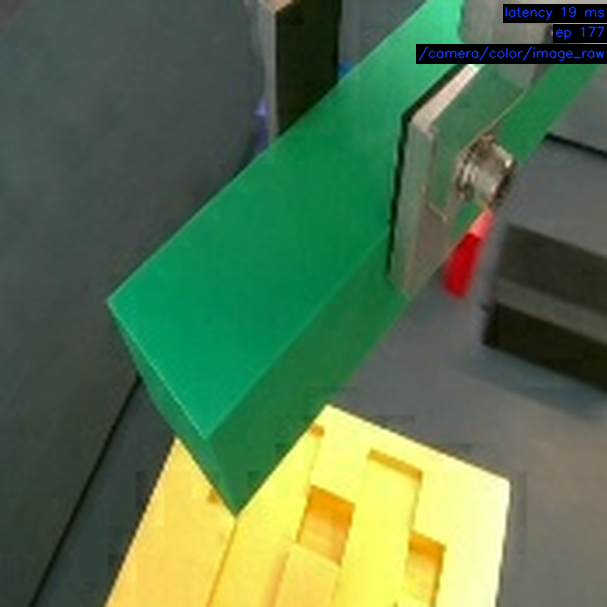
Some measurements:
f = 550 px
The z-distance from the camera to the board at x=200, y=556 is 14 in.
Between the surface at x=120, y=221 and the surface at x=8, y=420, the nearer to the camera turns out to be the surface at x=8, y=420.
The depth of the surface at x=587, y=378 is 18 in.
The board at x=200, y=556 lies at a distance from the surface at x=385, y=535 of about 5 in.
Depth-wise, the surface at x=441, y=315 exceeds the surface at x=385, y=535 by 5 in.
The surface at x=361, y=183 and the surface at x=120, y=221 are 15 in apart.
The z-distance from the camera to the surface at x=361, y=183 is 6 in.
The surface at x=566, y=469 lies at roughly 17 in from the camera.
